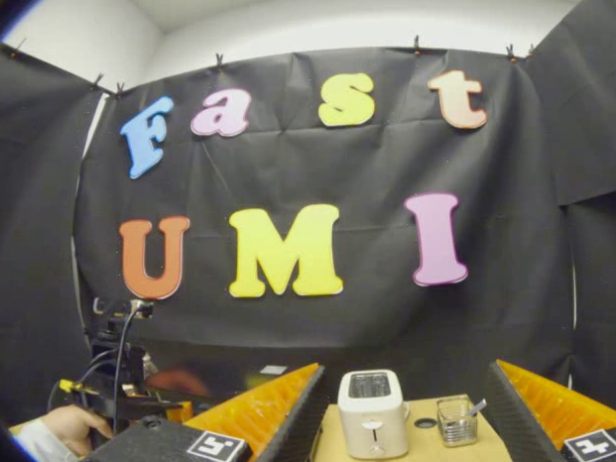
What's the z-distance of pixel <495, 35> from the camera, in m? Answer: 1.013 meters
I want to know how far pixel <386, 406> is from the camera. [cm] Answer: 48.3 centimeters
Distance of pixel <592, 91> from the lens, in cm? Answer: 56.9 centimeters
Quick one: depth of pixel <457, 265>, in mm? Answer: 866 millimeters
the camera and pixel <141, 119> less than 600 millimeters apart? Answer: no
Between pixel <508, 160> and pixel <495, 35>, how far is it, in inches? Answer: 31.2 inches
